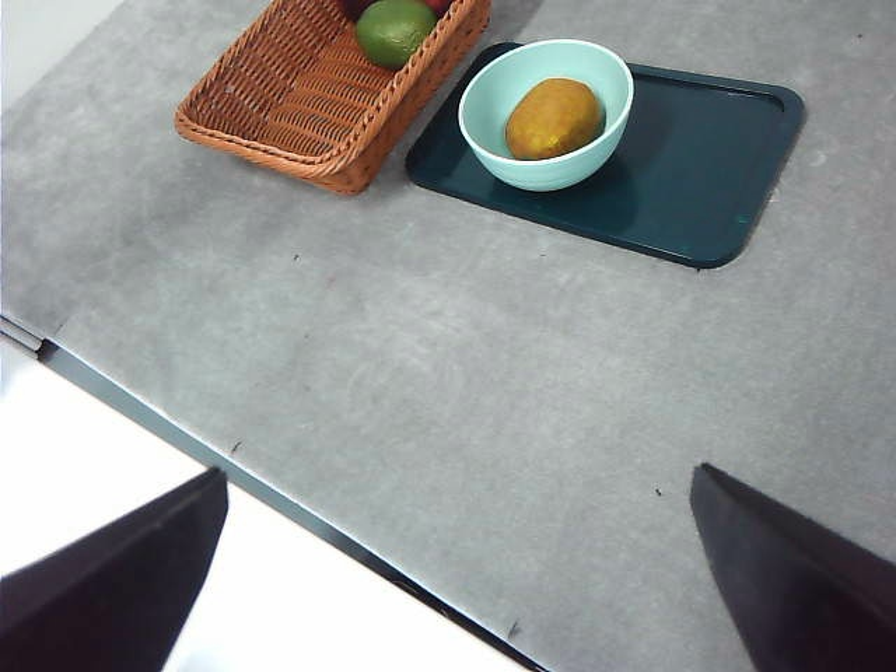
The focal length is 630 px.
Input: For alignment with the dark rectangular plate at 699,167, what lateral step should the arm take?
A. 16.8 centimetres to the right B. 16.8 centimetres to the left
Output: A. 16.8 centimetres to the right
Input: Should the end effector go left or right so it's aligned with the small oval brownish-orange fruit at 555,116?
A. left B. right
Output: B. right
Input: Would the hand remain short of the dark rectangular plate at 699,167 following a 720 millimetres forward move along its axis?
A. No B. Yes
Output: A. No
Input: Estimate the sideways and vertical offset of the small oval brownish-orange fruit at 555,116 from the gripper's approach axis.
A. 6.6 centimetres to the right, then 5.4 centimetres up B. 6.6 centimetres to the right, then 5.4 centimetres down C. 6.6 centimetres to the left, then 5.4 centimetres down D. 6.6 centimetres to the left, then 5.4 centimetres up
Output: A. 6.6 centimetres to the right, then 5.4 centimetres up
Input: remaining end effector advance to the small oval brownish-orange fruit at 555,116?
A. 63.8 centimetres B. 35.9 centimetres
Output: B. 35.9 centimetres
